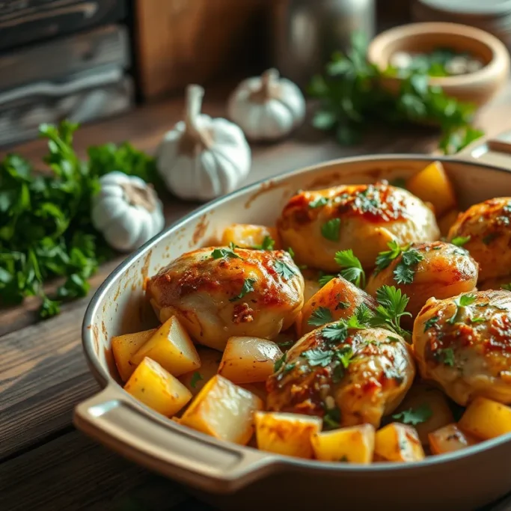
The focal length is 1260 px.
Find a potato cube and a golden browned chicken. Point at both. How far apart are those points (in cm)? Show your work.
Potato cube: at (223, 411), depth ≈ 65.5 cm
Golden browned chicken: at (353, 222), depth ≈ 75.9 cm
Difference in the image plane ≈ 12.0 cm
Depth difference = 75.9 - 65.5 = 10.4 cm
Distance = √(difference in the image plane² + depth difference²) = √(12.0² + 10.4²) = 15.9 cm
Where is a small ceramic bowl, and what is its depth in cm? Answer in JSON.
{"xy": [454, 41], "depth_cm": 108.2}
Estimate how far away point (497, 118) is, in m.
1.047
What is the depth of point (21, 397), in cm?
75.5
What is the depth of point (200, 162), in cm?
91.3
